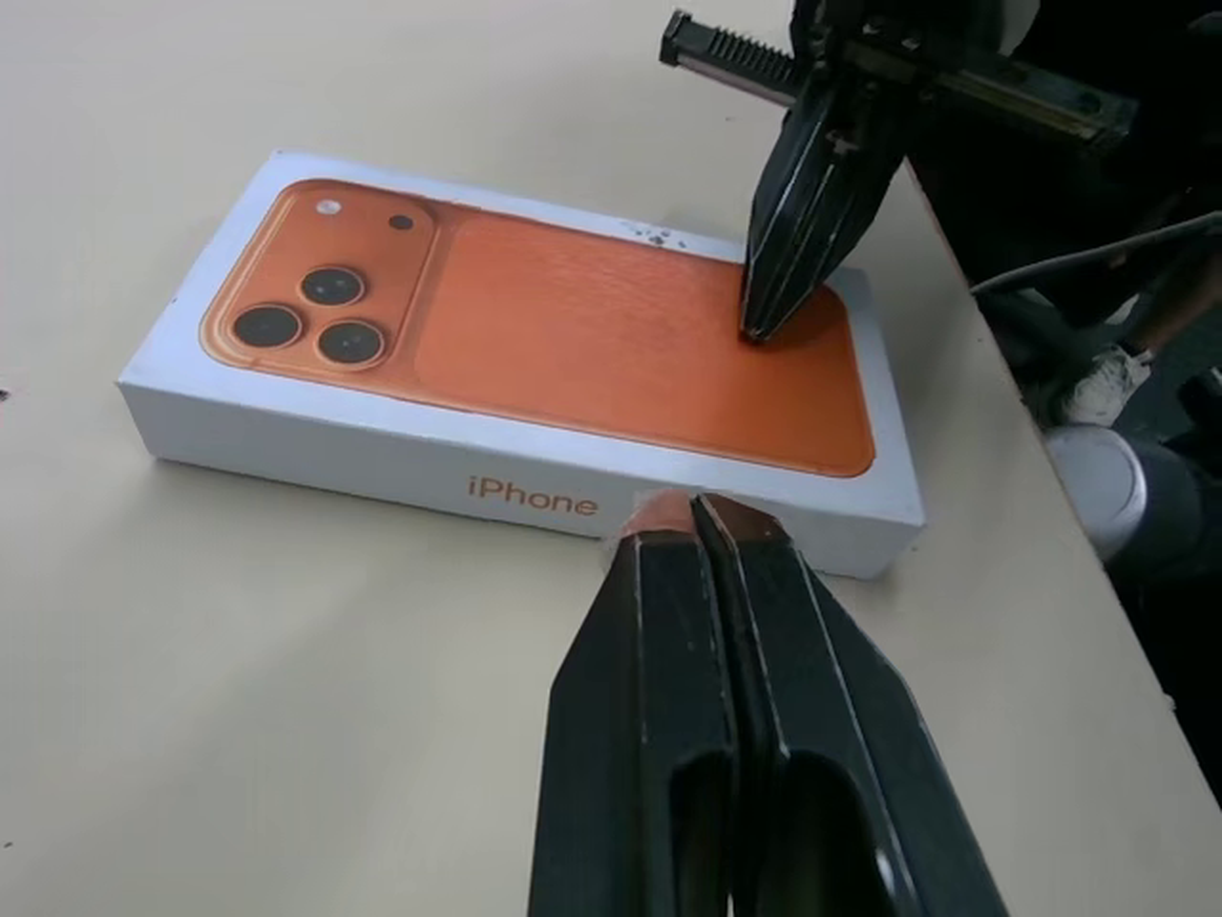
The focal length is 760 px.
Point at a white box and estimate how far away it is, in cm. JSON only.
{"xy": [384, 449], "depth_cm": 16.2}
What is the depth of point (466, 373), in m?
0.171
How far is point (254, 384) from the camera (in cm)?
15.8
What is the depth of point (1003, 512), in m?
0.223
